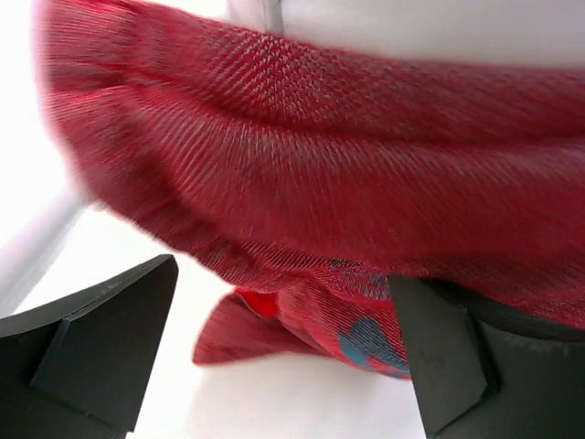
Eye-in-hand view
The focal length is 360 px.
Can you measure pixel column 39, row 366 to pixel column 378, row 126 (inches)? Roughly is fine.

~4 in

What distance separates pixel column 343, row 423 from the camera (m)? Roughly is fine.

~0.41 m

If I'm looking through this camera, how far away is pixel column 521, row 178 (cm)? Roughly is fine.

~8 cm

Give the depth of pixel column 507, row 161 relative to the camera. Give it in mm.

~80 mm

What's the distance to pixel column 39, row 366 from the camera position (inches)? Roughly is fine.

~3 in

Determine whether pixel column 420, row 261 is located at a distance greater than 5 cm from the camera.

Yes

